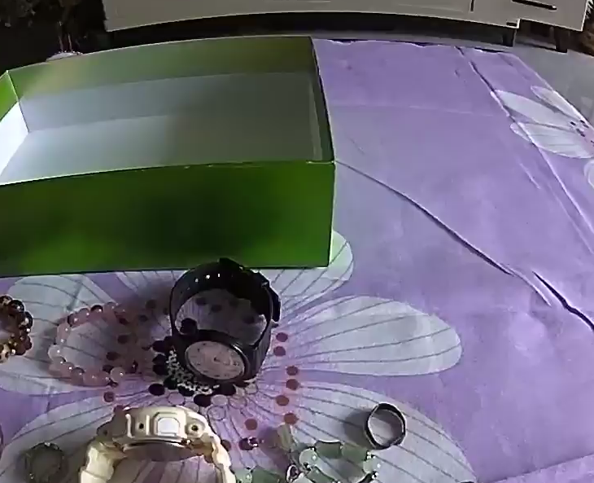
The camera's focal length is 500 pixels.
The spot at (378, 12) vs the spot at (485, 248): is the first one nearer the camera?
no

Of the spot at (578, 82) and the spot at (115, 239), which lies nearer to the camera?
spot at (115, 239)

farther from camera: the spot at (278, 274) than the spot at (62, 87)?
no

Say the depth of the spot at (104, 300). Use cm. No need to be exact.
28

